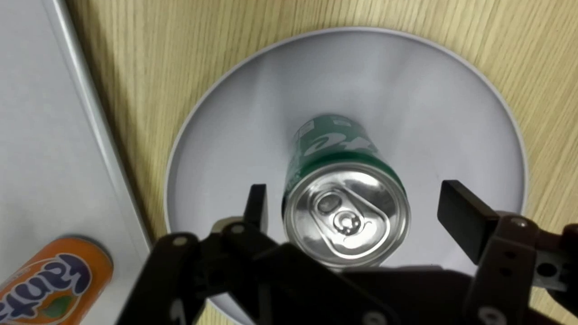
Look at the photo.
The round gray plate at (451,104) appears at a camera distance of 0.23 meters.
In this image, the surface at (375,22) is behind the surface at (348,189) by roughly 0.07 meters.
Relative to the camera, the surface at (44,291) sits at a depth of 0.21 meters.
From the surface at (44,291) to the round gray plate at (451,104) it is 0.30 meters.
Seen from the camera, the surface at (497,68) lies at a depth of 0.22 meters.
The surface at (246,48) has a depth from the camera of 0.22 meters.
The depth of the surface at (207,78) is 0.23 meters.
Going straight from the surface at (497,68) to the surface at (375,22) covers 0.09 meters.
